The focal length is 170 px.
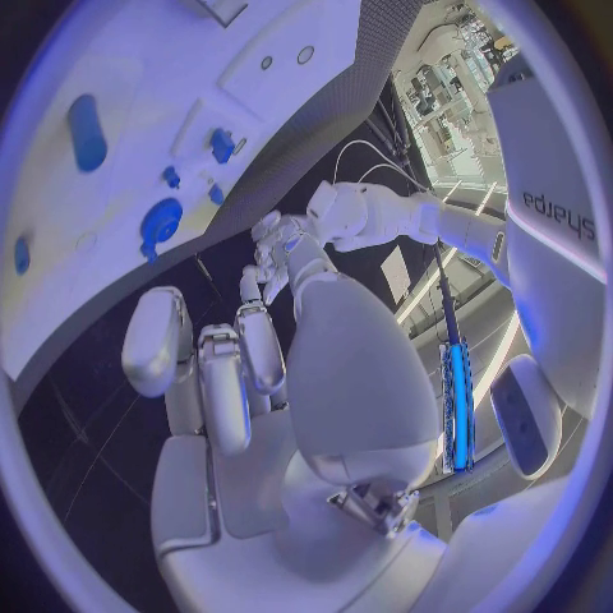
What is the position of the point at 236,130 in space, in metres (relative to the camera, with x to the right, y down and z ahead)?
(-0.074, -0.162, 0.151)

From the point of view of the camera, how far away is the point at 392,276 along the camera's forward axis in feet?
3.733

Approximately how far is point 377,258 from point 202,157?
3.766 feet

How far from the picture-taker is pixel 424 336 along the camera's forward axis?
264.4 cm

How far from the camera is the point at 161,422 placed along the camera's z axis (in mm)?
507

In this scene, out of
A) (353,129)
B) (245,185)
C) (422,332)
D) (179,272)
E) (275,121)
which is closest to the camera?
(275,121)

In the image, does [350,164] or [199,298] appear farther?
[199,298]

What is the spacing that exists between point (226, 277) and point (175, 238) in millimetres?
770

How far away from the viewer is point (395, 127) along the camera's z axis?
1.545 feet

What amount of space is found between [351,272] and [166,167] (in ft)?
3.528

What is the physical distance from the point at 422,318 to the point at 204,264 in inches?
142.36

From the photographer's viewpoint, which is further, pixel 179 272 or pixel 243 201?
pixel 179 272

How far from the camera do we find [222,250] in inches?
36.98

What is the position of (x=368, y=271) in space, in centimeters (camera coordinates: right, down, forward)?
(45.7, -18.7, 110.5)

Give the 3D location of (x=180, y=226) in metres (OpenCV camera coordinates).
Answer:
(-0.199, -0.105, 0.231)

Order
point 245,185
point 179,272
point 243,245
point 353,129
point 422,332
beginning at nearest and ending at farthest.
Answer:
point 245,185 → point 353,129 → point 179,272 → point 243,245 → point 422,332

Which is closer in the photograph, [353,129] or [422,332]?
[353,129]

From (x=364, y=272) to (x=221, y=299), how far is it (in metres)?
0.932

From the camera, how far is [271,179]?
1.319 ft

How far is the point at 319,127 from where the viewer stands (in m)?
0.310

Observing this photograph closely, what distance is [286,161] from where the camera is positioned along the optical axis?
370 mm

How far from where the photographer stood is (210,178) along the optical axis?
0.656ft

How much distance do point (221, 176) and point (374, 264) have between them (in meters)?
1.083
